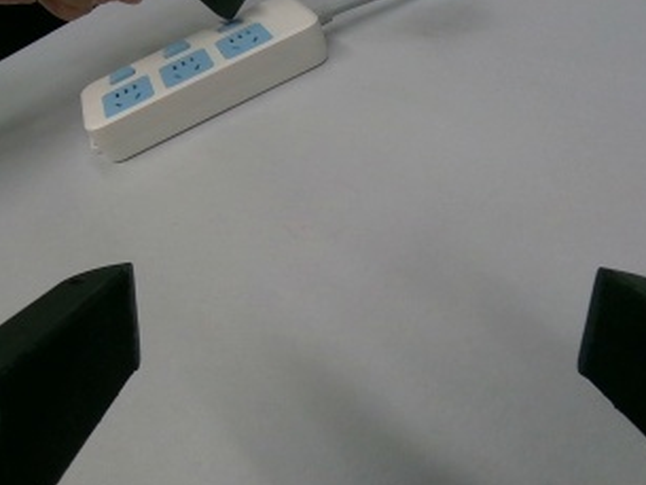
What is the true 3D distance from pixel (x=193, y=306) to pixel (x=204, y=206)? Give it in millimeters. The distance is about 64 millimeters.
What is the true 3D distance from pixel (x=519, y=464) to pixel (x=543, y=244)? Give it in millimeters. The distance is about 85 millimeters.
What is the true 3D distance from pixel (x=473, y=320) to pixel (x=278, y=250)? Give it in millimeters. The distance is about 94 millimeters.
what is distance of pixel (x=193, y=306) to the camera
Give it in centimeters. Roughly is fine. Close to 21 centimeters.
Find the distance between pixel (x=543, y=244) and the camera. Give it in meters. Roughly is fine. Depth: 0.19 meters.
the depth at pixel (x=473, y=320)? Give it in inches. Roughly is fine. Depth: 7 inches.
